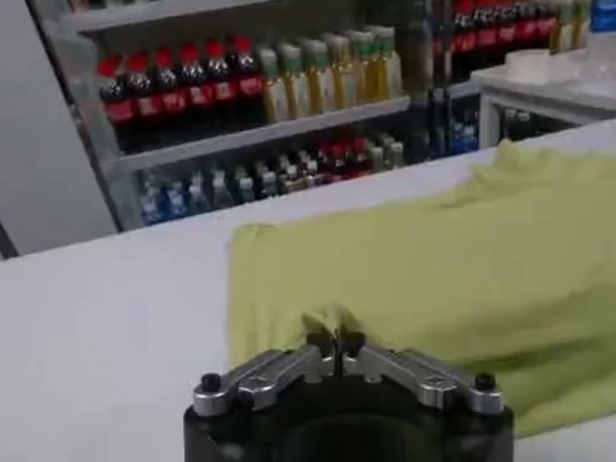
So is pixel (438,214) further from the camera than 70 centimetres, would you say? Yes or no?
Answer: No.
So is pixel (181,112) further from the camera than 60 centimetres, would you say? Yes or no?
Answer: Yes.
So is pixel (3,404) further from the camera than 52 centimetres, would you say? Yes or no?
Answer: No.
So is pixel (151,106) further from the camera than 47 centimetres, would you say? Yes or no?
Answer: Yes.
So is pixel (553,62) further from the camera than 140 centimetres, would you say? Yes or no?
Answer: No.
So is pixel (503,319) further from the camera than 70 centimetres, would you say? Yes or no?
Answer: No.
